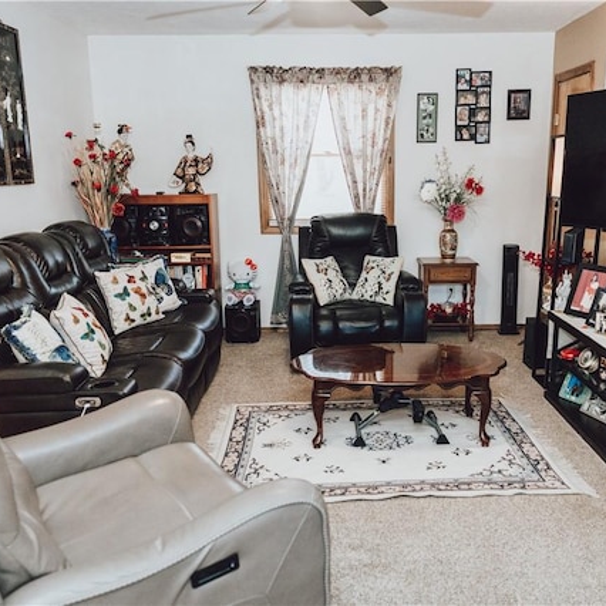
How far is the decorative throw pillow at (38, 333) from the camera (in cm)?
276.6
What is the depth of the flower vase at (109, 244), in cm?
463.3
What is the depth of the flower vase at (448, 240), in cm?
524.6
